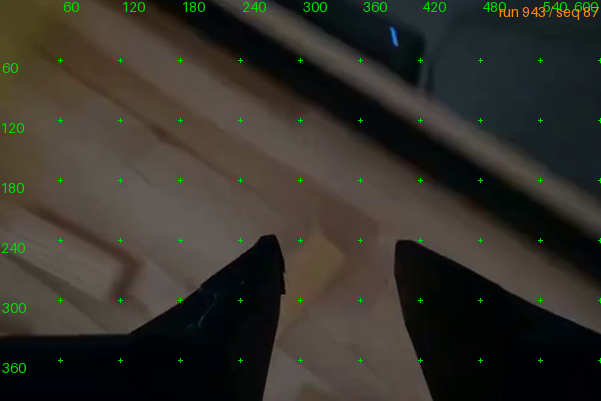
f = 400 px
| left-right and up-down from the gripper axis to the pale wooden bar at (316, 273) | 0 cm left, then 7 cm down. |
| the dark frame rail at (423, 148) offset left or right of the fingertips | 6 cm right. |
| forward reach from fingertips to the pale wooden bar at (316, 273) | 10 cm. |
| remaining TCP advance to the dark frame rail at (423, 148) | 14 cm. |
